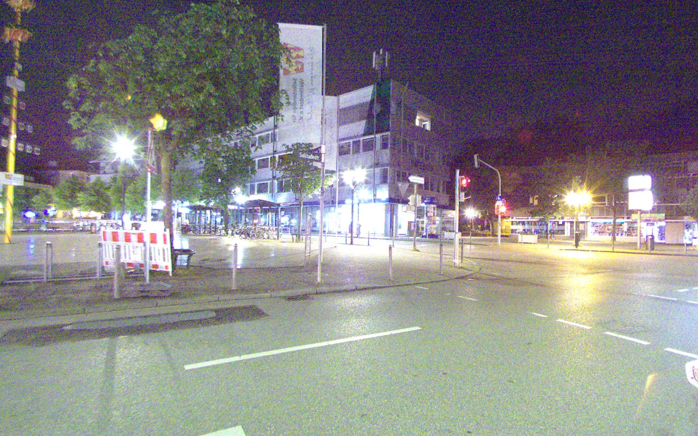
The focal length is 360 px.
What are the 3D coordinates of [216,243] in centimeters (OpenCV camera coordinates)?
(-681, 124, 1871)

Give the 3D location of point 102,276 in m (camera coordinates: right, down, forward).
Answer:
(-5.49, 1.27, 8.13)

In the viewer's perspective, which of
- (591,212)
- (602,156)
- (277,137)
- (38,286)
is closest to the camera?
(38,286)

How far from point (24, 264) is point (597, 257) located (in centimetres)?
2224

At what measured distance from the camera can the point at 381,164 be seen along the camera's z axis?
3859cm

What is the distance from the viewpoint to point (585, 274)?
36.2 ft

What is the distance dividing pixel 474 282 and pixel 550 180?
135 feet

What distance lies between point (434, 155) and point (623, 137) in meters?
20.0

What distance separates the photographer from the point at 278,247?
16.8 m

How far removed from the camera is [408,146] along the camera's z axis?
42.4m

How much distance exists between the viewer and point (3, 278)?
24.1 ft

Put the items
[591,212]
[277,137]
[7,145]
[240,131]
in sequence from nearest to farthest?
1. [240,131]
2. [277,137]
3. [7,145]
4. [591,212]

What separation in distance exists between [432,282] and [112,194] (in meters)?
63.8

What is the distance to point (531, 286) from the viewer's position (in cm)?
856

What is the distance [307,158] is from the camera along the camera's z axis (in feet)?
27.3

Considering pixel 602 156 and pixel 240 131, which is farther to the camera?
pixel 602 156

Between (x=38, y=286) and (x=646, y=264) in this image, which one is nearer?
(x=38, y=286)

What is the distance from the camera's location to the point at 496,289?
26.8ft

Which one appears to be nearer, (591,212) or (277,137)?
(277,137)

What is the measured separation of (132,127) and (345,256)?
26.6 feet

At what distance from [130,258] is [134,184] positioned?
52.3 metres

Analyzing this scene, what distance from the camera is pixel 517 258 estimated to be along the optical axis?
52.9 feet

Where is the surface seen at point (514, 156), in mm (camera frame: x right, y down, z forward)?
(31244, -11226, 68368)
